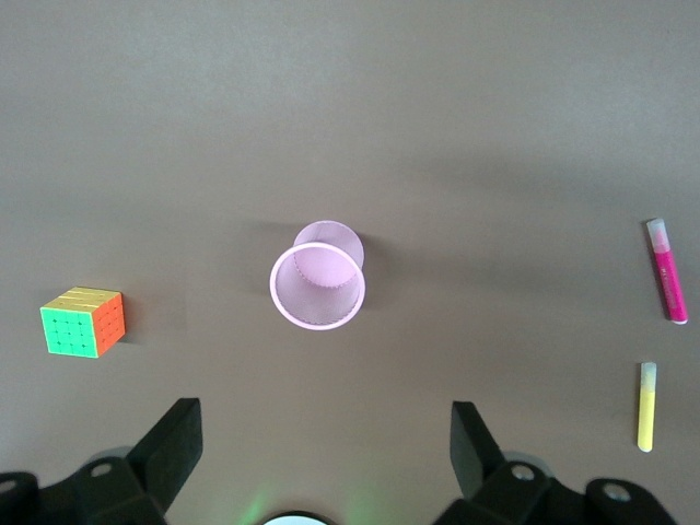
[request] Was the camera aimed too far right to have the colour cube near (x=83, y=322) centred?
[reply] Yes.
[request] A puck slides from the colour cube near (x=83, y=322) horizontally toward the right border of the image. Will it go over the image's central vertical line?
[reply] Yes.
